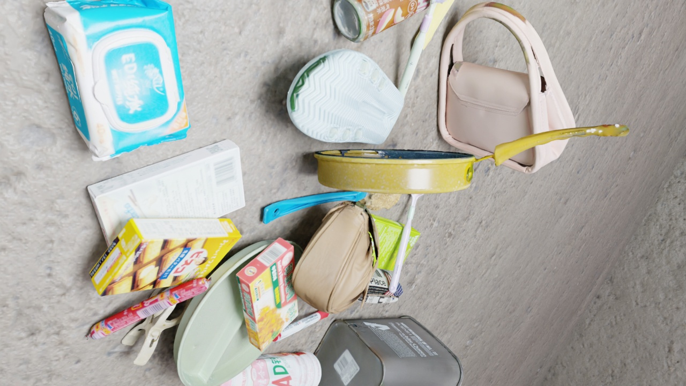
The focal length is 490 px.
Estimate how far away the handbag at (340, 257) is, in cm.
69.1
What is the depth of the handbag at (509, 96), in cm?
70.9
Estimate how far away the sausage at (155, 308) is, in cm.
55.9
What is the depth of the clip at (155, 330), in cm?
59.9
